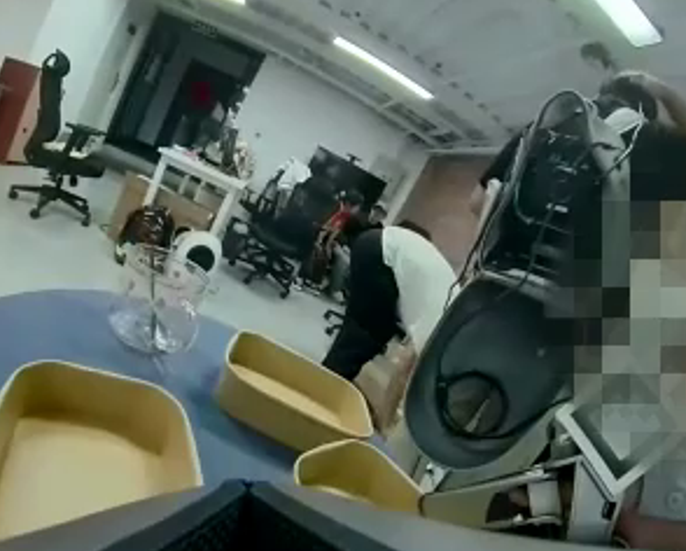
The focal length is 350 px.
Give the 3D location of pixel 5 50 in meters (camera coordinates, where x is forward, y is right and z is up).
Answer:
(1.958, -2.777, 2.176)

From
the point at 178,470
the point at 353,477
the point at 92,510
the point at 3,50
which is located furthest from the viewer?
the point at 3,50

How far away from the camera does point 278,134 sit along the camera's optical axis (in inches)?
187.43

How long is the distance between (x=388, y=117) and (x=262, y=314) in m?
3.774

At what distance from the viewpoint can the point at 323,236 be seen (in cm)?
352.0

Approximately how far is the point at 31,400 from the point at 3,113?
366.8cm

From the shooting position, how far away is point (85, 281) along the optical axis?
57.87 inches

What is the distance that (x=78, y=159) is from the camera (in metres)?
1.876

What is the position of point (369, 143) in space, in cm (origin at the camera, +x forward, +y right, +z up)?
(508.4, 42.5, 188.0)

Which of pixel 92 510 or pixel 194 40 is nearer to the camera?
pixel 92 510

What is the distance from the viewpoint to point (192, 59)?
4.408 meters

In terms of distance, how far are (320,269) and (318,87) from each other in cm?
274.4

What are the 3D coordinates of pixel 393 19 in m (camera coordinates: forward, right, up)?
(3.174, 0.596, 2.459)

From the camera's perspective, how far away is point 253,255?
351.9 centimetres

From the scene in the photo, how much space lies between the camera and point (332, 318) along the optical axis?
3277 millimetres

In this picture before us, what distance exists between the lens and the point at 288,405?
29.5 centimetres

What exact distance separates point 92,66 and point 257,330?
3.800 m

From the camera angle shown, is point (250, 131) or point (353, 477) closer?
point (353, 477)

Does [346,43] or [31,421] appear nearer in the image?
[31,421]

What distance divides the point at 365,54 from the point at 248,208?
2324mm

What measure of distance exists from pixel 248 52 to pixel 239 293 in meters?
3.953

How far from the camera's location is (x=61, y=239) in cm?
167.9

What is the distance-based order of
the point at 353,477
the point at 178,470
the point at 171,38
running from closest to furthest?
the point at 178,470 → the point at 353,477 → the point at 171,38
